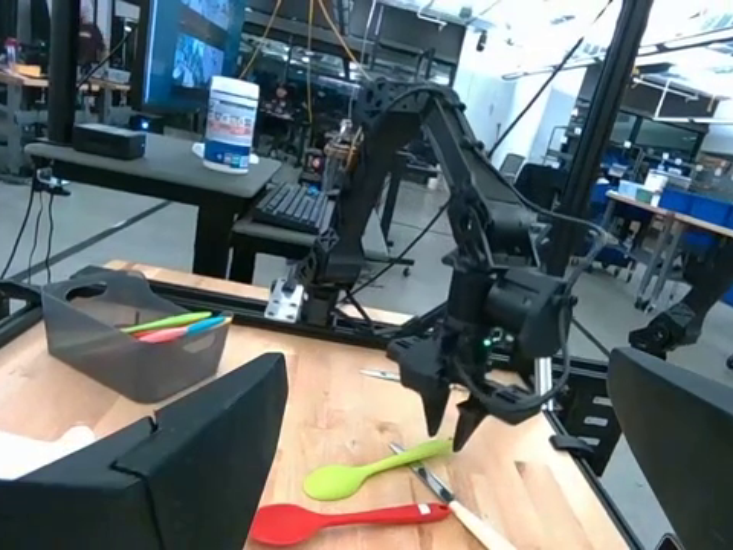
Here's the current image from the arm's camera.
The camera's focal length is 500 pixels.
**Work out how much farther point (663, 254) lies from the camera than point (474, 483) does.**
164.3 inches

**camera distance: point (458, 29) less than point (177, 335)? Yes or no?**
No

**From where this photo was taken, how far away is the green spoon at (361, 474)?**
20.4 inches

